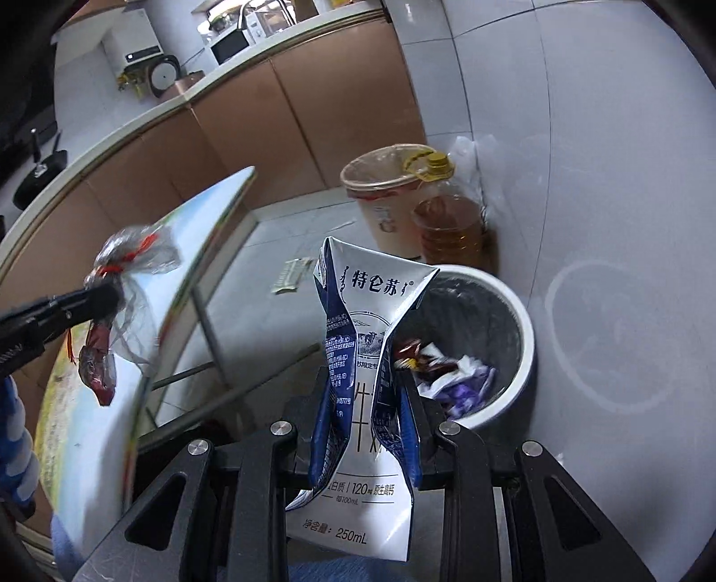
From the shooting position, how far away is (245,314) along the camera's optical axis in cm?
90.1

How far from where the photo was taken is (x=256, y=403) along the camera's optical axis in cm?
64.5

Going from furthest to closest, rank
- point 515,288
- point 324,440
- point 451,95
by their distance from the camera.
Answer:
1. point 451,95
2. point 515,288
3. point 324,440

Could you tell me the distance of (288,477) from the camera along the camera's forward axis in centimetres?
6.3

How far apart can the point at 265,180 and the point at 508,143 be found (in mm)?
1090

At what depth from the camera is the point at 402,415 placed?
9.4 cm

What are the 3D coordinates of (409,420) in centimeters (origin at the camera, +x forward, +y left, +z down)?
(8.4, -1.4, 3.7)

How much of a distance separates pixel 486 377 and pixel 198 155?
4.282 ft

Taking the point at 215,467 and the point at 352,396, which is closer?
the point at 215,467

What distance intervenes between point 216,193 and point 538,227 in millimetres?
470

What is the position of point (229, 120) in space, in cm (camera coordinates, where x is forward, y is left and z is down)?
(86.9, 57.0, -77.9)

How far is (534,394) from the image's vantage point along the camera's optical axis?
0.301 metres

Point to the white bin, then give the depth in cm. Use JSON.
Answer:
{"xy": [514, 358], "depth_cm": 32.6}

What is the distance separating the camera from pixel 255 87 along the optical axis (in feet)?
2.463

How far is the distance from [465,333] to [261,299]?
72.1 centimetres

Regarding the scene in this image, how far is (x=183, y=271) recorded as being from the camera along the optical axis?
0.239 m

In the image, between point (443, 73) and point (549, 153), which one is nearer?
point (549, 153)

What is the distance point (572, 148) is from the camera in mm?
137

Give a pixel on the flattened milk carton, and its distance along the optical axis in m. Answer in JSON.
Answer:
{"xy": [362, 358], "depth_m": 0.103}
